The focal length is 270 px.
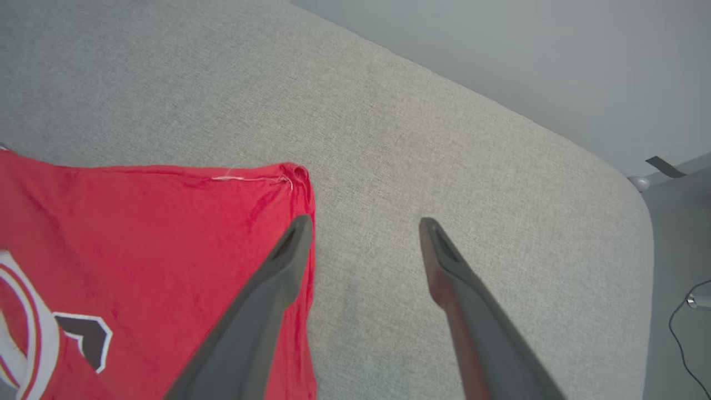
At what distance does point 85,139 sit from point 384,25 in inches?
17.70

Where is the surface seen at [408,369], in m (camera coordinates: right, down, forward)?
(0.044, 0.136, 0.217)

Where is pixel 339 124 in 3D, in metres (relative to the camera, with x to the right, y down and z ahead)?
(-0.014, -0.074, 0.270)

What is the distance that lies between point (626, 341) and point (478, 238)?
18.8 cm

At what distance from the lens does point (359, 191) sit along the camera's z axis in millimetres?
251

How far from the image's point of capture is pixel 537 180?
29.2 cm

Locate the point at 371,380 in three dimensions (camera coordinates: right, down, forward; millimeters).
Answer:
(14, 142, 212)

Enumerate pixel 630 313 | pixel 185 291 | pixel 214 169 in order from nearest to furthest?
1. pixel 185 291
2. pixel 214 169
3. pixel 630 313

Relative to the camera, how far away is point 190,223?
21.9 centimetres

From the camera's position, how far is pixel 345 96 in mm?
282

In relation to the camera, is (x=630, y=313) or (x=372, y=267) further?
(x=630, y=313)

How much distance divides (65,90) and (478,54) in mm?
522

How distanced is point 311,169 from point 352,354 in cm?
15.8

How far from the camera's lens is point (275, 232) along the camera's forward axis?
22.5 centimetres

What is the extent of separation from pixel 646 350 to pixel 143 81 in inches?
22.25

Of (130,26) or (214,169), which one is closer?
(214,169)

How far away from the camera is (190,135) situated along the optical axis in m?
0.241

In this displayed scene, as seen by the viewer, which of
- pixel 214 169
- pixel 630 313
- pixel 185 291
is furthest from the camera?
pixel 630 313

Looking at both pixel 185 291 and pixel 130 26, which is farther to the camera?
pixel 130 26

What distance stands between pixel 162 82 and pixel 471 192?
0.316 metres

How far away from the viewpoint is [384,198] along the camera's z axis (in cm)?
25.3

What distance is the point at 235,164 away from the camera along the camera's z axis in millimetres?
238

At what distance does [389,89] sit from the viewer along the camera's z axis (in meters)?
0.297
